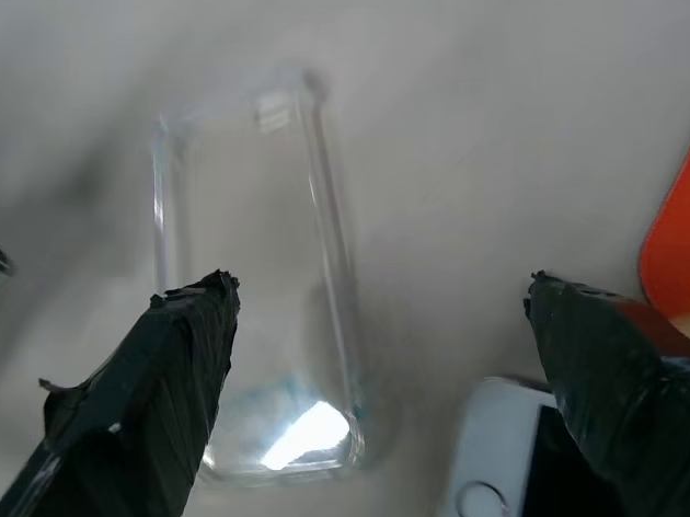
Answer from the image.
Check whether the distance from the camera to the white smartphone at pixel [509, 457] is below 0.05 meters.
No.
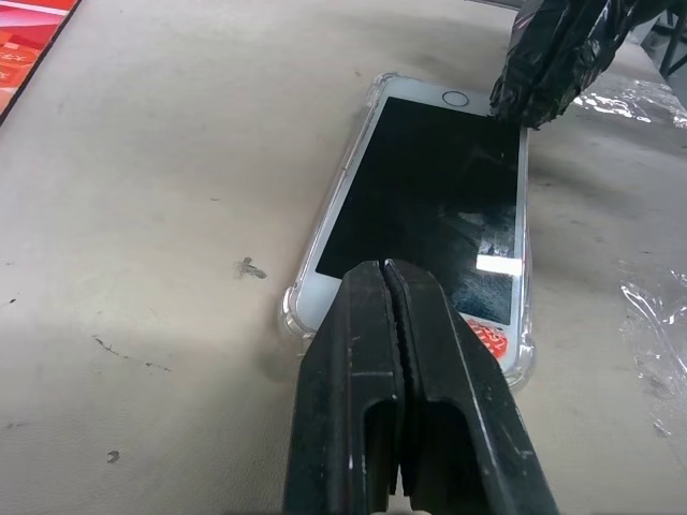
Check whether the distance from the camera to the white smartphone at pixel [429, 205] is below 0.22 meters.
Yes.
